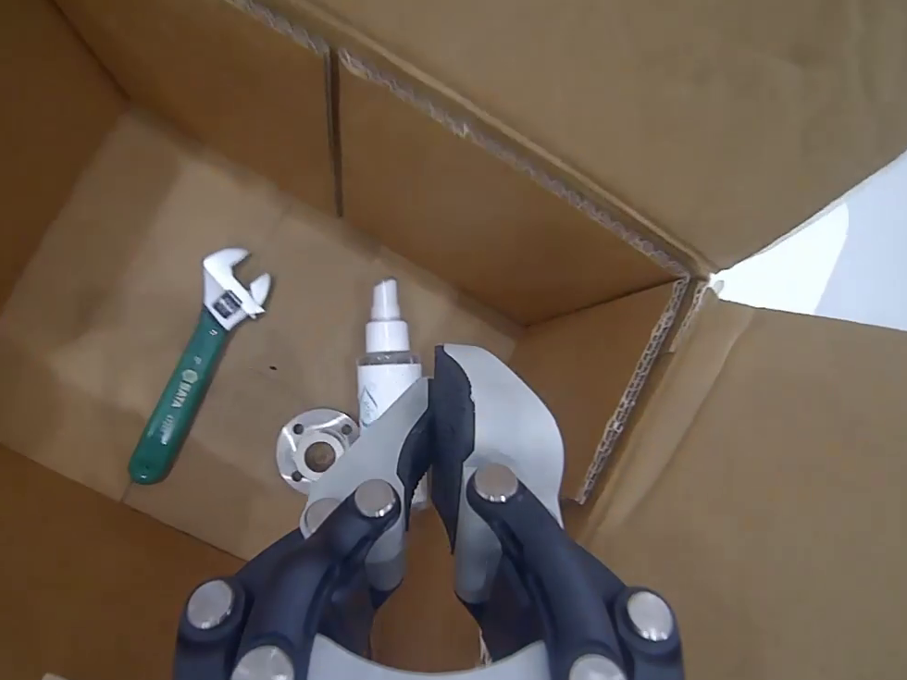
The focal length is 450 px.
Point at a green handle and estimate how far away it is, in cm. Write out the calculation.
Location: (154, 457)
Opposite edges: (141, 483), (218, 323)
Apparent size = √((218 − 141)² + (483 − 323)²) = 178 px
Physical size ≈ 10.8 cm
Distance = focal length × physical size ÷ apparent size = 450 × 10.8 ÷ 178 = 27.3 cm
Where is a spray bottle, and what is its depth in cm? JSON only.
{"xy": [388, 368], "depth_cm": 25.5}
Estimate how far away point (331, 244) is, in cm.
29.3
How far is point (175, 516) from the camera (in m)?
0.277
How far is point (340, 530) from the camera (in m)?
0.080
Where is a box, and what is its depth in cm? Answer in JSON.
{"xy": [105, 101], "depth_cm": 24.8}
